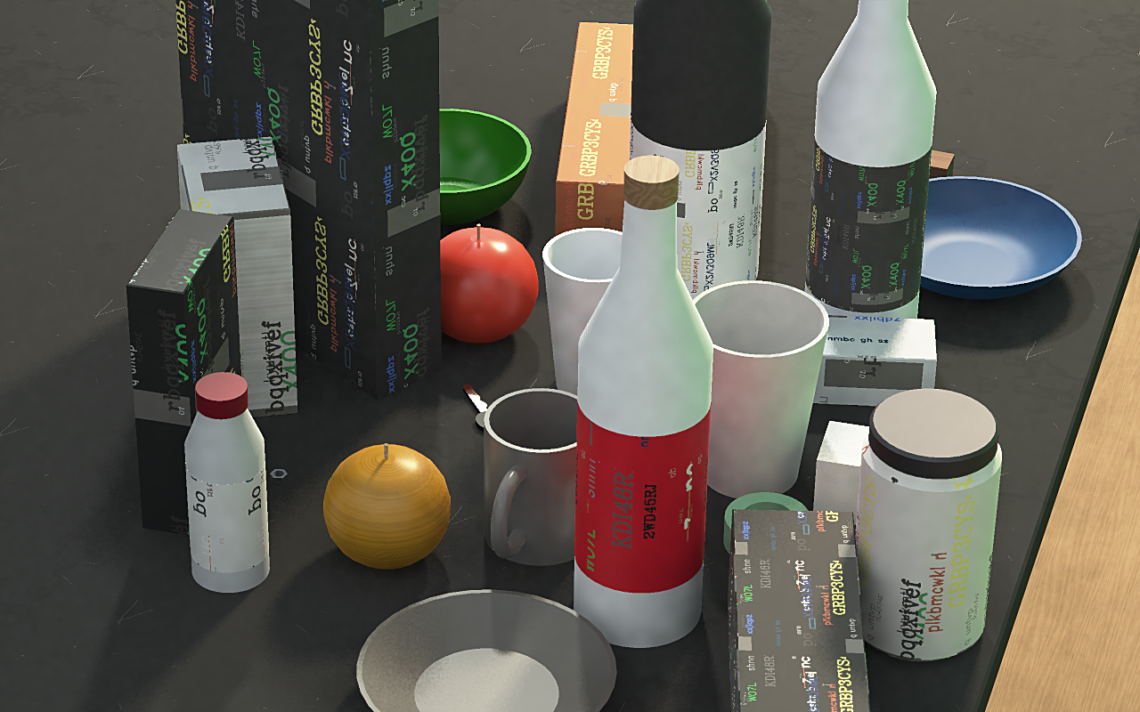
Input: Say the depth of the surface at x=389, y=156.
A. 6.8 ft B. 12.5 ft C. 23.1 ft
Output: A. 6.8 ft
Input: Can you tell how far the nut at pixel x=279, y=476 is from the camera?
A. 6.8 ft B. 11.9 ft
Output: A. 6.8 ft
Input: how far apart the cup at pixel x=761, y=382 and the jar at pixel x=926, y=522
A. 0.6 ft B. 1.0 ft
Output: A. 0.6 ft
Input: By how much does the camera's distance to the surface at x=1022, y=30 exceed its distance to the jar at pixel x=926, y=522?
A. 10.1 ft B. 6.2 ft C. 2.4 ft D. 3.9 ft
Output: C. 2.4 ft
